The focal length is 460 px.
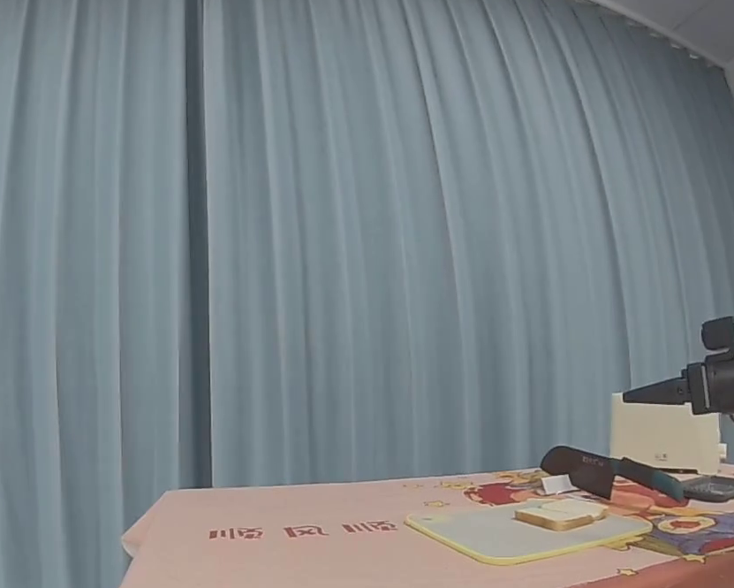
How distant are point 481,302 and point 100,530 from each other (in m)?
1.435

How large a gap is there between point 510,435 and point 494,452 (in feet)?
0.266

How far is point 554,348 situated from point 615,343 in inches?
12.86

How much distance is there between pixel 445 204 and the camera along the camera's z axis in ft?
5.421

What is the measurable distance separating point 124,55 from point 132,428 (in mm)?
1282

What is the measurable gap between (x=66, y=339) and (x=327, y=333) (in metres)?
0.799

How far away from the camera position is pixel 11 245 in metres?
1.167

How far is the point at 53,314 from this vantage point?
114.0 centimetres

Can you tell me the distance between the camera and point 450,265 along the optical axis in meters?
1.611

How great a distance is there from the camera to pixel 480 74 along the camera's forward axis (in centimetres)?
187.1

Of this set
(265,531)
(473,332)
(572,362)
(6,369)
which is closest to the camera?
(265,531)

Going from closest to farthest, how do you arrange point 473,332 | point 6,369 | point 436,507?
point 436,507
point 6,369
point 473,332

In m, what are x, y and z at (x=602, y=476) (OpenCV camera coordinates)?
(0.376, 0.251, 0.676)

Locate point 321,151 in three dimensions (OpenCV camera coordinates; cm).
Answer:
(-13.4, -47.1, 156.0)

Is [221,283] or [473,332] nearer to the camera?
[221,283]

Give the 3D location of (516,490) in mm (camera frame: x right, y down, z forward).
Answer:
(272, 316, 766)

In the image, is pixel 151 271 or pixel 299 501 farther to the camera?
pixel 151 271

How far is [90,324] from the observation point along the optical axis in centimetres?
119.5

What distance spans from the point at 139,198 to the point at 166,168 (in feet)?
0.419

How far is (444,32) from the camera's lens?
1883mm

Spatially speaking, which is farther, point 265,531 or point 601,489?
point 601,489

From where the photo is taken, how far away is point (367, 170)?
1.603 metres

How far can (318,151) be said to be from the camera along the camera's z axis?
5.109ft
